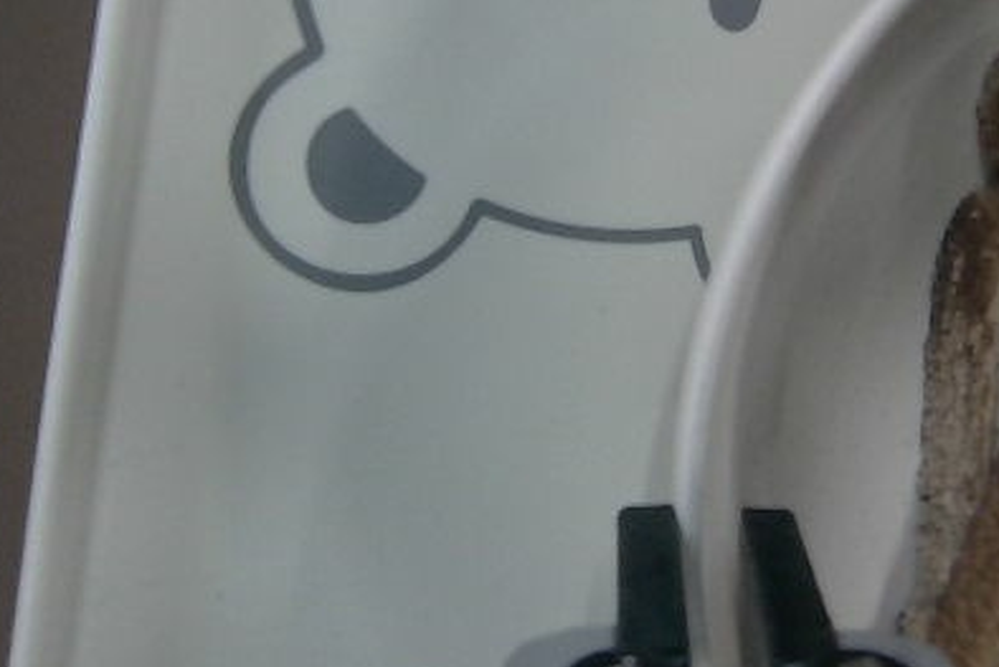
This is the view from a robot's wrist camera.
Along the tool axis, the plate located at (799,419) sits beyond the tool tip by 3 cm.
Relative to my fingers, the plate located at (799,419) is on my right.
